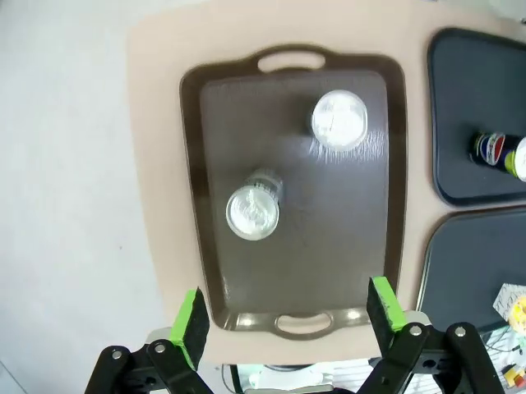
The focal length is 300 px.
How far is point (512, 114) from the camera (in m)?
0.338
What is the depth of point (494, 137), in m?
0.300
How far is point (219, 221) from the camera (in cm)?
41.6
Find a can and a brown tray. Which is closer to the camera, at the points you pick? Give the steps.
Can: at (497, 151), depth ~ 28.8 cm
Brown tray: at (337, 237), depth ~ 41.5 cm
Depths: 28.8 < 41.5
Closer to the camera: can
